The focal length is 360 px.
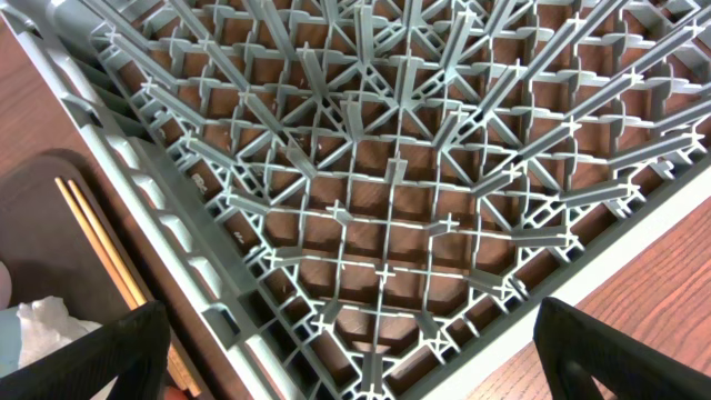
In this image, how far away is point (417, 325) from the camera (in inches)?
12.21

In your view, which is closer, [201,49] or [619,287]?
[619,287]

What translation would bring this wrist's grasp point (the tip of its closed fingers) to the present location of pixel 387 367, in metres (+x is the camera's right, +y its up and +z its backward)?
(0.030, -0.110, -0.213)

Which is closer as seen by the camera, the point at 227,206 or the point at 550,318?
the point at 550,318

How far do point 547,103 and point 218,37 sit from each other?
0.315m

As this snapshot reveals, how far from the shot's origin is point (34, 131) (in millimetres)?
368

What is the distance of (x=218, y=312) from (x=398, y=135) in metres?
0.200

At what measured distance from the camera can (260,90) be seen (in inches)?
13.32

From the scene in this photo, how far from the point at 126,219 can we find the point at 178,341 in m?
0.128

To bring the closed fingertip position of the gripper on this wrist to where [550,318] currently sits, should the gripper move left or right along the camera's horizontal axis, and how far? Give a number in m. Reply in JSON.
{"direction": "right", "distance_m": 0.049}

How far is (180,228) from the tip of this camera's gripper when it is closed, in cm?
21.9

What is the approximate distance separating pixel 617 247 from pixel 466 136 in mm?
148

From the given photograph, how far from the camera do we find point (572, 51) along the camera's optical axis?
321 millimetres

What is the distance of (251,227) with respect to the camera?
33.1 centimetres

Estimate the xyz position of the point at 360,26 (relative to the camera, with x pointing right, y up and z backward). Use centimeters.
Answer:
(0.6, 13.0, -27.1)

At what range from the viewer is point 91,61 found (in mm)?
345

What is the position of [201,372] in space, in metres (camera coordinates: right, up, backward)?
(-0.135, -0.157, -0.321)

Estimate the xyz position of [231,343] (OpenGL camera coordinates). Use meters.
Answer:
(-0.080, -0.096, -0.237)

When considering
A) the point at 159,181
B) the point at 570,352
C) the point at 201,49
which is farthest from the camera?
the point at 201,49

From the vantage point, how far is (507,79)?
25.6 centimetres

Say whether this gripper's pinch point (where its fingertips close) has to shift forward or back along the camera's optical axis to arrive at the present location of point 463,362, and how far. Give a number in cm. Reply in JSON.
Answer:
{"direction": "forward", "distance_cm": 18.8}

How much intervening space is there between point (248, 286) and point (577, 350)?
26.0 cm

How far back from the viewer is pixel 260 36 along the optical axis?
347mm

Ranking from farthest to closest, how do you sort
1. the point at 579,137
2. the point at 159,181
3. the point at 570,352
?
the point at 579,137
the point at 159,181
the point at 570,352

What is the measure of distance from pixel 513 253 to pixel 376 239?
0.396 ft

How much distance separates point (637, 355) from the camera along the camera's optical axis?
0.064m
